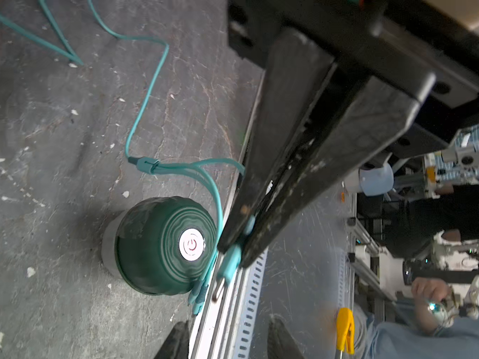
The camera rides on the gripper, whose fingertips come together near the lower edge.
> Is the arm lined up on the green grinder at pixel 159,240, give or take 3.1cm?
No.
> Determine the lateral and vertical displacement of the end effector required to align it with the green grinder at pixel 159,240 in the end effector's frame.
Left by 5.4cm and down by 2.0cm.
